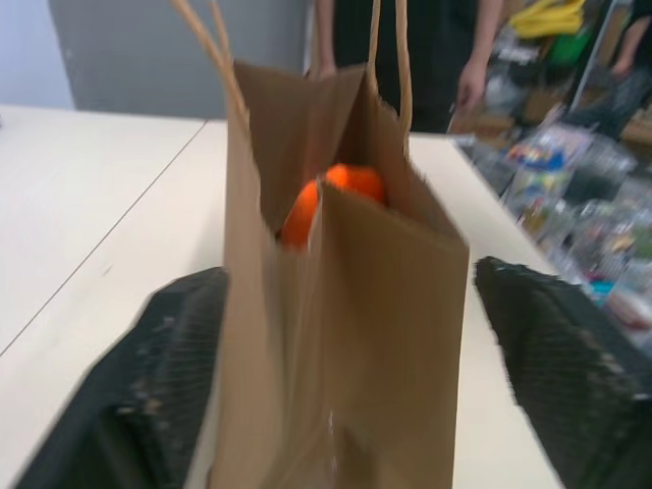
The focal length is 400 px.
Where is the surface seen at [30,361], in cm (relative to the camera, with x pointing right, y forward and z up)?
(-19.0, 25.2, -7.3)

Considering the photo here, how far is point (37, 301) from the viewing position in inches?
11.70

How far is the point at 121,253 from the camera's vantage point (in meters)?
0.353

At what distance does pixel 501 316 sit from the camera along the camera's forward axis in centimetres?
8.9

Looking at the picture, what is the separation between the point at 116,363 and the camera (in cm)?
6.3

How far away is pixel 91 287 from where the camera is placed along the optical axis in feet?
1.027

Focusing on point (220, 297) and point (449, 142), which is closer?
point (220, 297)

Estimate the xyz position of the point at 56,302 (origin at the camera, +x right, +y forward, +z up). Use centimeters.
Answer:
(-20.4, 29.8, -4.2)

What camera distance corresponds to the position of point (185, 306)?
7.5 centimetres

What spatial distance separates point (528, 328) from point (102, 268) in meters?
0.343

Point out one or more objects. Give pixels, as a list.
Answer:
- orange plush toy (359, 181)

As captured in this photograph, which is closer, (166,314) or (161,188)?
(166,314)

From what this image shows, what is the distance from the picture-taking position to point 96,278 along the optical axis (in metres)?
0.322

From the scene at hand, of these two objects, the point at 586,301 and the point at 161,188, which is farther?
the point at 161,188

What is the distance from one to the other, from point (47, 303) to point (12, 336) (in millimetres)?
34

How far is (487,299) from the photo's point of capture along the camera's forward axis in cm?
9.6
